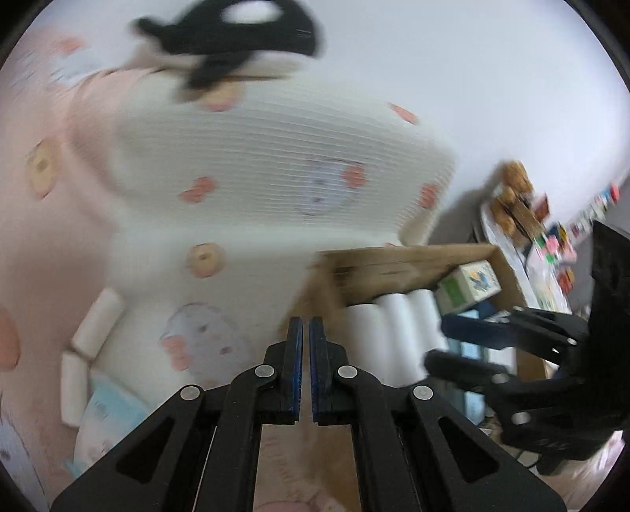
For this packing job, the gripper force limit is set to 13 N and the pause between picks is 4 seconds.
> Camera distance of pixel x=496, y=342 in centimeters? A rough figure will do. Return JSON.
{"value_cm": 12}
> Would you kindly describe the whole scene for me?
A black gripper reaches over a surface covered in pale fabric with a cartoon character print, and a black and white plush toy lies at the top. To the right is an open cardboard box holding white cylinders and a small green and white carton, with another black mechanical part in front of it. Two white cylindrical items and a light blue and white item lie on the fabric at the left, and a brown teddy bear sits among other things in the background.
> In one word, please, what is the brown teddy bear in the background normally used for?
Play
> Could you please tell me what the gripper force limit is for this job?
The gripper force limit is 13 N.
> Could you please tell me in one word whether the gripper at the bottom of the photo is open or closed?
Closed
> distance from pixel x=496, y=342 to pixel x=253, y=266 in centimeters? A rough figure will do. Return JSON.
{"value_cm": 33}
